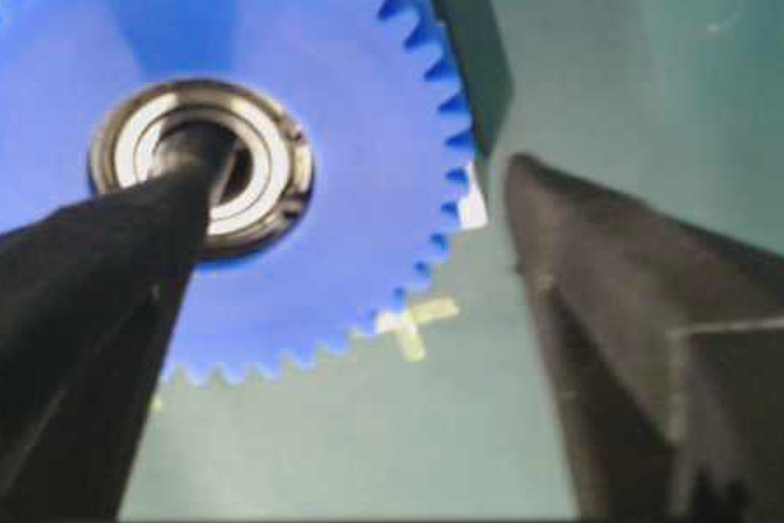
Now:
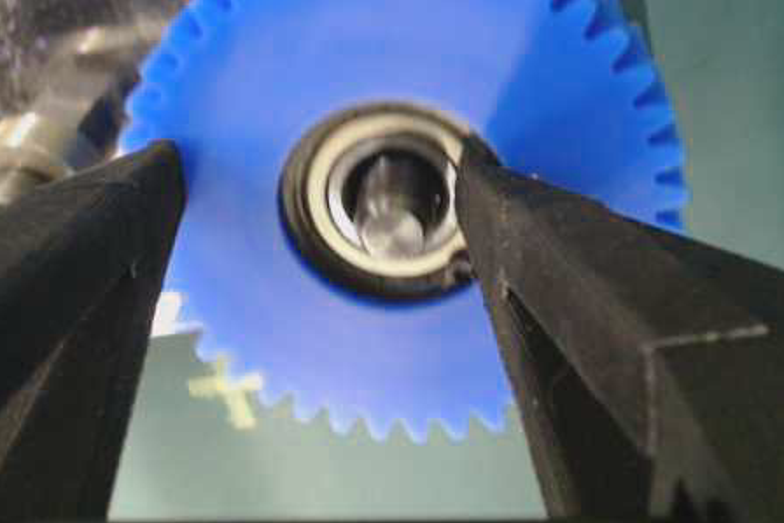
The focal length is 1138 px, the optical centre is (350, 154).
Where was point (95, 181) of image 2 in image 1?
moved
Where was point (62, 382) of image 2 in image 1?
on the gripper
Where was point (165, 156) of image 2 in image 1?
moved
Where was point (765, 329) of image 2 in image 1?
on the gripper
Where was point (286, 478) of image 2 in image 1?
[201, 456]
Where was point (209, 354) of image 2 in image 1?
hidden
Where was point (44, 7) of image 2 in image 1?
out of view
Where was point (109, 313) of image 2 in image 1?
on the gripper
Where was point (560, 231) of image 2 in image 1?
on the gripper
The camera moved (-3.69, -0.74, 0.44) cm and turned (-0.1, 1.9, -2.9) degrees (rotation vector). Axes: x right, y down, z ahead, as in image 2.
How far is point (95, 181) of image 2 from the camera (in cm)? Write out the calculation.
Match in image 1: it moved, so can't triangulate
Depth: about 13.4 cm
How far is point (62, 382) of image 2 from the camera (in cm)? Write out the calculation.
Match in image 1: it moves with the camera, so can't triangulate
Depth: about 12.2 cm
